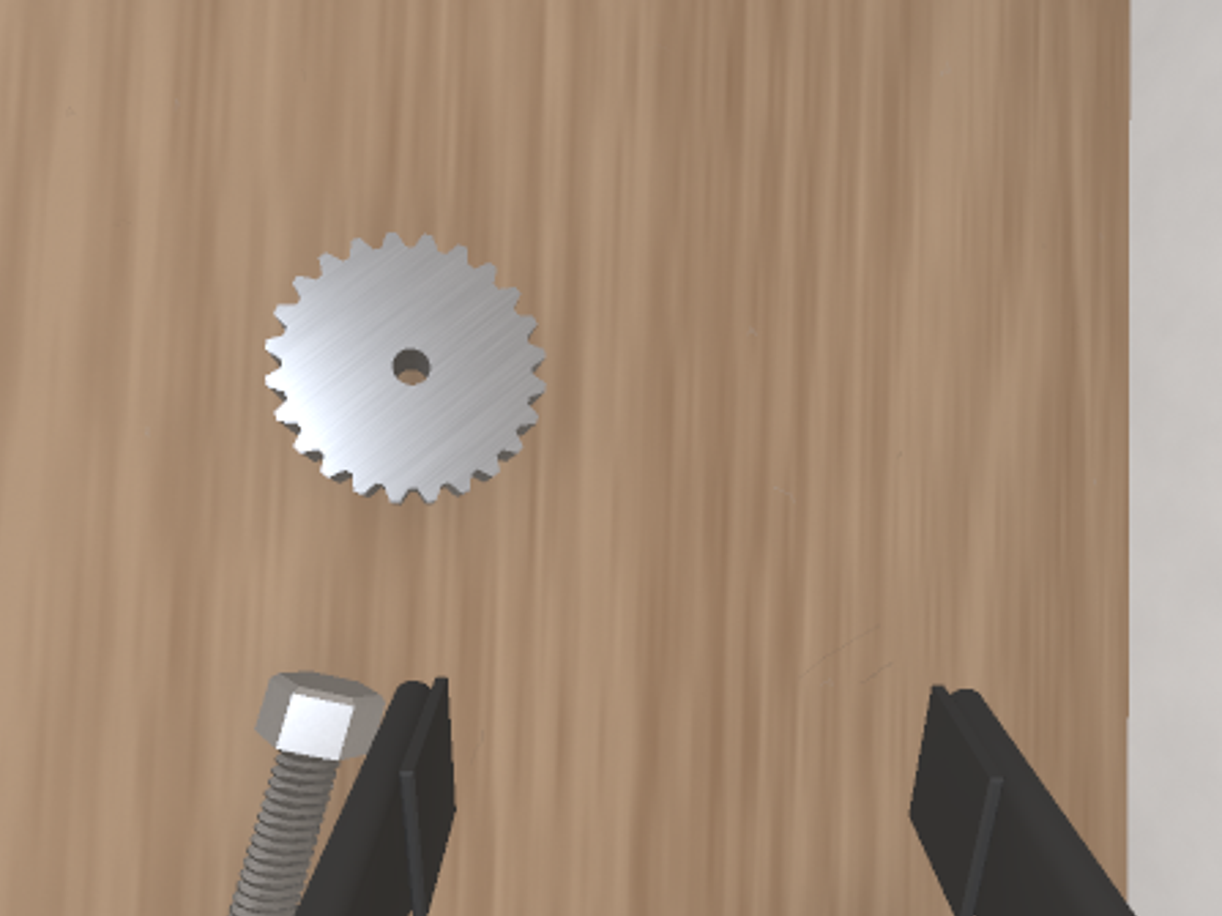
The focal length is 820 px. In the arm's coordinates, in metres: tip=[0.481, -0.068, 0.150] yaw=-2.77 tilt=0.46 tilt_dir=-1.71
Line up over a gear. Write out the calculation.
Gear: pixel (408, 326)
Going straight down, the gripper lands at: (583, 663)
Gap right in the image ≈ -0.038 m
Gap up in the image ≈ 0.066 m
Image right, in the arm's axes = (cos(yaw), sin(yaw)) = (cos(-2.77), sin(-2.77)) = (-0.932, -0.363)
Image up, in the arm's axes = (-sin(yaw), cos(yaw)) = (0.363, -0.932)
Move = gap right × image right + gap up × image up = -0.038 × (-0.932, -0.363) + 0.066 × (0.363, -0.932) = (0.059, -0.048) m
Target = tip + move = (0.481, -0.068) + (0.059, -0.048) = (0.540, -0.116) m
Distance to move = √(0.059² + (-0.048)²) = 0.076 m
Lined up to begin with (within 0.02 m)? 0.076 ≥ 0.02, so no
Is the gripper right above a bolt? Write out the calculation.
Bolt: pixel (288, 827)
Going straight down, the gripper lands at: (583, 663)
Gap right in the image ≈ -0.057 m
Gap up in the image ≈ -0.025 m
Image right, in the arm's axes = (cos(yaw), sin(yaw)) = (cos(-2.77), sin(-2.77)) = (-0.932, -0.363)
Image up, in the arm's axes = (-sin(yaw), cos(yaw)) = (0.363, -0.932)
Move = gap right × image right + gap up × image up = -0.057 × (-0.932, -0.363) + (-0.025) × (0.363, -0.932) = (0.044, 0.044) m
Target = tip + move = (0.481, -0.068) + (0.044, 0.044) = (0.525, -0.024) m
Distance to move = √(0.044² + 0.044²) = 0.062 m
Lined up (within 0.02 m)? 0.062 ≥ 0.02, so no
